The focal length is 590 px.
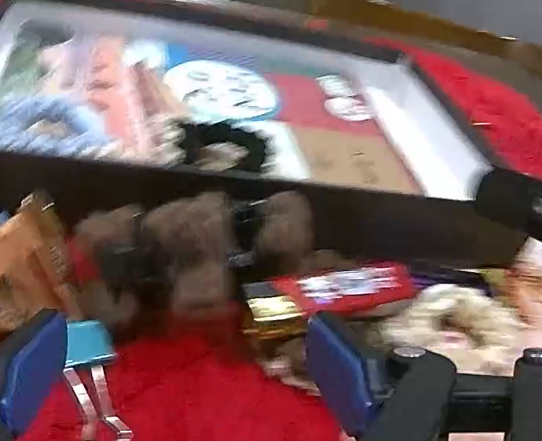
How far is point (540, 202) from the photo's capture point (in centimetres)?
19.0

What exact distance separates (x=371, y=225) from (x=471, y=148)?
145 millimetres

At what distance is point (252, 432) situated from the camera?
0.21 meters

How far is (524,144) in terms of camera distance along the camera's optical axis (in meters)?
0.50

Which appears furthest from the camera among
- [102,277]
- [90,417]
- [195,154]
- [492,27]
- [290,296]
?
[492,27]

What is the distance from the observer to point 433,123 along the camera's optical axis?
1.418 ft

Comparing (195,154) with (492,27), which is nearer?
(195,154)

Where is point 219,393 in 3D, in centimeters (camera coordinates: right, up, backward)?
(-1.8, -6.5, -21.6)

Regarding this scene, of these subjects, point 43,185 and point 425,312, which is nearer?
point 43,185

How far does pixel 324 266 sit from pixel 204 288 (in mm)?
73

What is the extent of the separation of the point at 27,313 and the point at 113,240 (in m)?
0.04

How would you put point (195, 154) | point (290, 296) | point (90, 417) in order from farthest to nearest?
point (195, 154) > point (290, 296) > point (90, 417)

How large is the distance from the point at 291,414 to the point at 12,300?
0.367 feet

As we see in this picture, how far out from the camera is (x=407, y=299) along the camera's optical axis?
262mm

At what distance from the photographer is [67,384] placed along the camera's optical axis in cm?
19.7

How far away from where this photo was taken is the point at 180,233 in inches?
8.10

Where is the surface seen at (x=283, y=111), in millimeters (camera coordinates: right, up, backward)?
(10, 75, -403)

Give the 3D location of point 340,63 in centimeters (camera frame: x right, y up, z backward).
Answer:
(5.9, 12.9, -47.5)

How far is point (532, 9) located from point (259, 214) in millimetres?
1128

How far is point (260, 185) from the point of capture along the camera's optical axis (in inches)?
10.20

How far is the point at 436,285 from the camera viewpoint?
29.1cm

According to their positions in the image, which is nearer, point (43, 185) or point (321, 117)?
point (43, 185)

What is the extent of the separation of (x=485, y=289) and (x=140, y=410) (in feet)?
0.66
